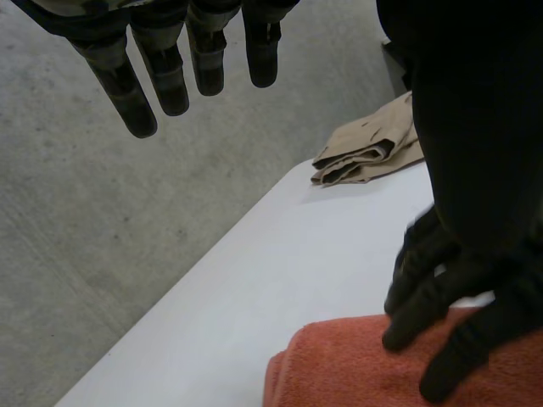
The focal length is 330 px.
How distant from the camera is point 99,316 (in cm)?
59.5

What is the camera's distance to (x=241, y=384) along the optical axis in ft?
1.113

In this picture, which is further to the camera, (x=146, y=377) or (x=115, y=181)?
(x=115, y=181)

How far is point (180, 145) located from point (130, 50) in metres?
0.223

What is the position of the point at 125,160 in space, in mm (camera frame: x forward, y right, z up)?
(671, -298, 93)

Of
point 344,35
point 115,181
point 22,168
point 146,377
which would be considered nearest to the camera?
point 146,377

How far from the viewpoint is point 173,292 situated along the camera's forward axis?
67.1cm

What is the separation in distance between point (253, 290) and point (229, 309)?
0.043 meters

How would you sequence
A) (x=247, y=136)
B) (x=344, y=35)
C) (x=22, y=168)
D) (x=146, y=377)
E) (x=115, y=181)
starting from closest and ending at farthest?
(x=146, y=377) → (x=22, y=168) → (x=115, y=181) → (x=247, y=136) → (x=344, y=35)

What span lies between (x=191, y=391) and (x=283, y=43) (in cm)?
103.7

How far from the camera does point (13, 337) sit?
20.07 inches

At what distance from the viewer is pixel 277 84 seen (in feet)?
3.387

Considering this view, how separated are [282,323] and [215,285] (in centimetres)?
22.1

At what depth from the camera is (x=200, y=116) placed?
81.4 centimetres

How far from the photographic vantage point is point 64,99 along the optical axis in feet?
1.998

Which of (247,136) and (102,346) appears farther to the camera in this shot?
(247,136)

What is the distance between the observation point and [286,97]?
1054 mm

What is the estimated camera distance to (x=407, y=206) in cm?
46.5

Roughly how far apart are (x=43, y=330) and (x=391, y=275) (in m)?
0.546

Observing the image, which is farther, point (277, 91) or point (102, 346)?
point (277, 91)

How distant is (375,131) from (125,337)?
1.947 ft

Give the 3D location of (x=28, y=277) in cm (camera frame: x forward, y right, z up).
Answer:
(53.3, -39.4, -11.5)

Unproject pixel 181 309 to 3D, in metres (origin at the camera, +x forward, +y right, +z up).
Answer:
(0.569, -0.155, -0.178)
